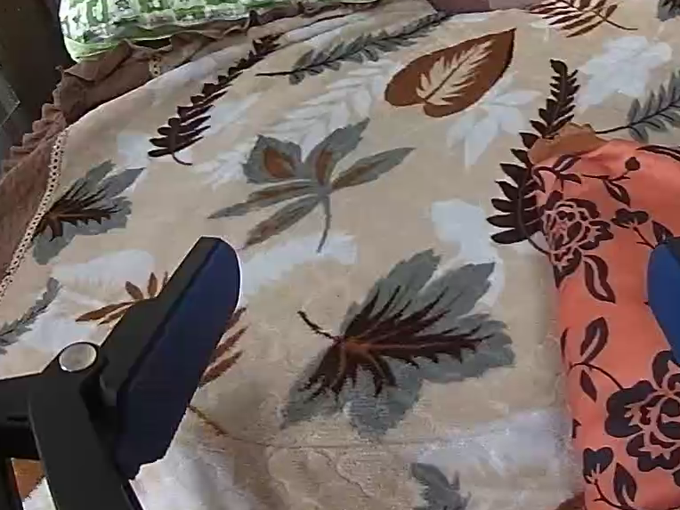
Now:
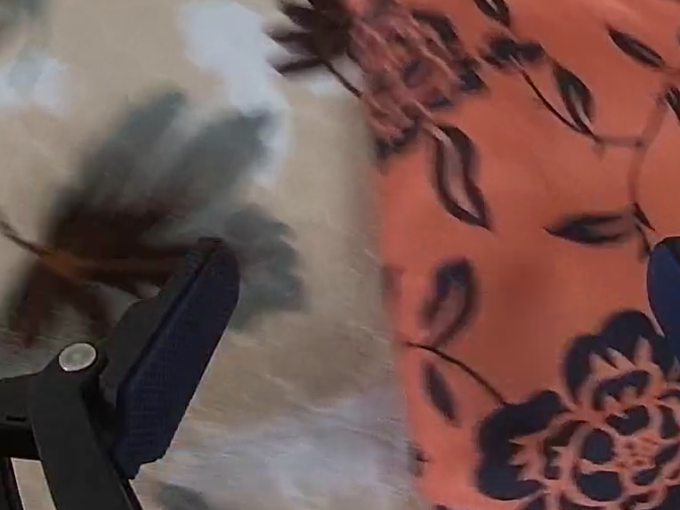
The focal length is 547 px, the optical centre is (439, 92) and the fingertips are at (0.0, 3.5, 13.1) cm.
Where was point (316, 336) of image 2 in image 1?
[519, 379]
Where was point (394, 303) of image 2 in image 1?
[565, 349]
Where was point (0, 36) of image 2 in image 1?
[296, 218]
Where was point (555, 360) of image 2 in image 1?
[649, 365]
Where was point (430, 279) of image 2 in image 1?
[583, 329]
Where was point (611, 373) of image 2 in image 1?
[678, 370]
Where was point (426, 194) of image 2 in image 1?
[582, 290]
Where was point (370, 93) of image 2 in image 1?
[551, 248]
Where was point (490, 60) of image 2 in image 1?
[616, 222]
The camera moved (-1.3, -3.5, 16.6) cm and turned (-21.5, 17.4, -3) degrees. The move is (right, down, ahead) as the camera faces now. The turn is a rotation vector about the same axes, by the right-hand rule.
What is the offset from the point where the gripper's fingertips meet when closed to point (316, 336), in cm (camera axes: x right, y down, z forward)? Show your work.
Match in image 1: (519, 379)
Lens distortion: too large to triangulate
Depth: about 18.0 cm
Right of the camera: about -4.5 cm
Down from the camera: about 8.8 cm
Offset = (right, down, depth) - fingertips = (-4.5, 8.8, 18.0) - (0.0, 3.5, 13.1) = (-4.5, 5.3, 4.9) cm
Is that point where the fingertips would close? no
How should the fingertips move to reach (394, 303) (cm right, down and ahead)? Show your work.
Match in image 1: (565, 349)
Lens distortion: too large to triangulate
Depth: about 16.2 cm
Right of the camera: about -1.4 cm
Down from the camera: about 6.6 cm
Offset = (right, down, depth) - fingertips = (-1.4, 6.6, 16.2) - (0.0, 3.5, 13.1) = (-1.4, 3.1, 3.1) cm
Is that point where the fingertips would close? no
